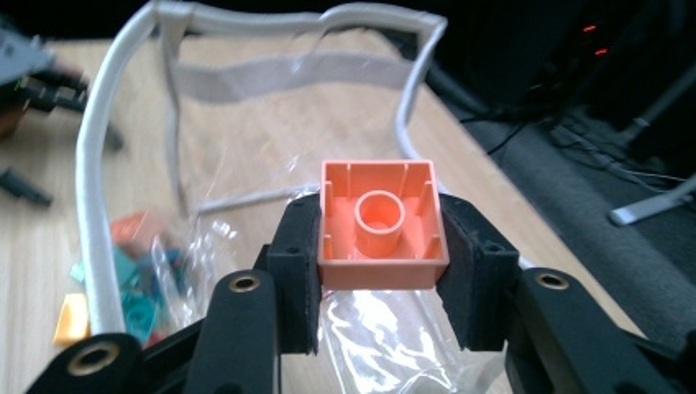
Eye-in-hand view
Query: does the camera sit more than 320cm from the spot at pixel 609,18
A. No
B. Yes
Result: A
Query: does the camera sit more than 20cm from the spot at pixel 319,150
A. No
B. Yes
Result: B
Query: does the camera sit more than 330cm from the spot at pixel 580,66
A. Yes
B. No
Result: B
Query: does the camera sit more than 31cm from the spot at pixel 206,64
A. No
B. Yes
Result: B
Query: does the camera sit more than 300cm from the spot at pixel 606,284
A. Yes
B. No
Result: B
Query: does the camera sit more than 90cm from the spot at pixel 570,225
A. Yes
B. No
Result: A
